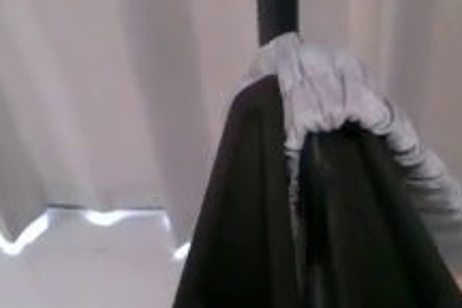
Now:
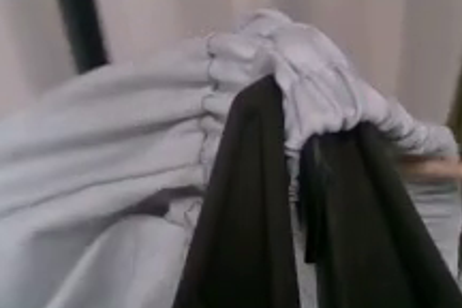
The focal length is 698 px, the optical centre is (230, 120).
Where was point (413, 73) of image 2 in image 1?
out of view
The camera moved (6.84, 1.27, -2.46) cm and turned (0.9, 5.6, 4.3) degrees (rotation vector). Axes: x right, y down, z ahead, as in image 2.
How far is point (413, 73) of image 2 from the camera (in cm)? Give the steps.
Match in image 1: out of view, so can't triangulate
Depth by eye ≈ 129.1 cm
